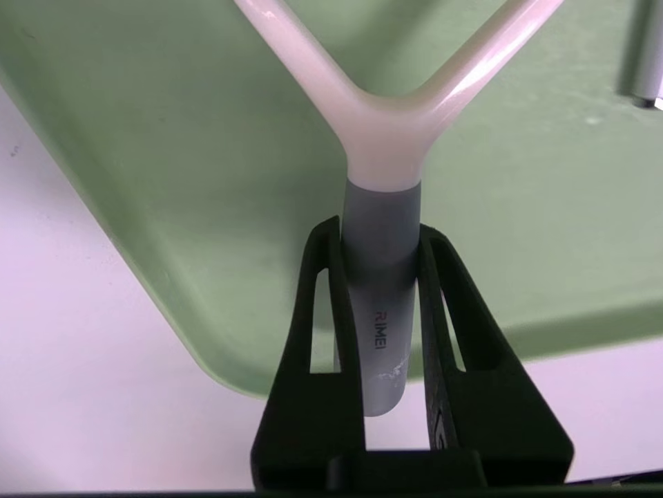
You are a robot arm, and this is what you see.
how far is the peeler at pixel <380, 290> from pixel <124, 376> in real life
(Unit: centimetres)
12.3 centimetres.
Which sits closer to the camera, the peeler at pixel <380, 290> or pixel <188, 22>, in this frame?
Pixel <188, 22>.
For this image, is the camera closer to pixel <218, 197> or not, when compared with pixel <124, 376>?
Yes.
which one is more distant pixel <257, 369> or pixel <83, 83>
Pixel <257, 369>.
